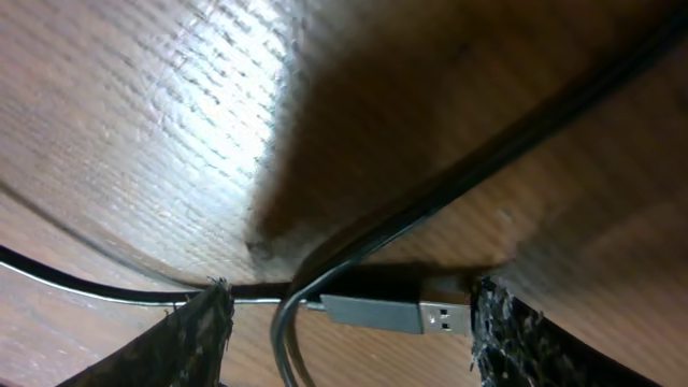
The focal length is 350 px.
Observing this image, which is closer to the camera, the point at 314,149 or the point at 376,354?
the point at 314,149

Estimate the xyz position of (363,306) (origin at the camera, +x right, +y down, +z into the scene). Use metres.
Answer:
(0.006, 0.032, 0.095)

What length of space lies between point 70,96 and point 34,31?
1.4 centimetres

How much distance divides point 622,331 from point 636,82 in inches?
2.87

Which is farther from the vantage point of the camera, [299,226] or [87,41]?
[299,226]

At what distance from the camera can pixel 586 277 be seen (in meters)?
0.08

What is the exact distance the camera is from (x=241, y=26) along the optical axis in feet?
0.21

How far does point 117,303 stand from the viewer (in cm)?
13.5

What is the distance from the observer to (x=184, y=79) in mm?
71

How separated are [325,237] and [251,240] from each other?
0.86 inches

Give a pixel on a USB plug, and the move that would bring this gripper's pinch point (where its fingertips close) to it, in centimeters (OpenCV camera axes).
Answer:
(398, 315), offset (1.6, -0.2, -0.2)

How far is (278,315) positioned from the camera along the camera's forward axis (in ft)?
0.38

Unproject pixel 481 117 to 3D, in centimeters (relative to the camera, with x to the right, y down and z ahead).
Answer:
(2.6, -1.4, 6.5)

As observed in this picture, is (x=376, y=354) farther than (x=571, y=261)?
Yes

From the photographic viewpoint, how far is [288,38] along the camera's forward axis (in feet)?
0.20

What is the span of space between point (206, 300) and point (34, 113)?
0.202 ft

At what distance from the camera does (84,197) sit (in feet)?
0.33

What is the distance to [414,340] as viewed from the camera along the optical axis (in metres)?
0.11
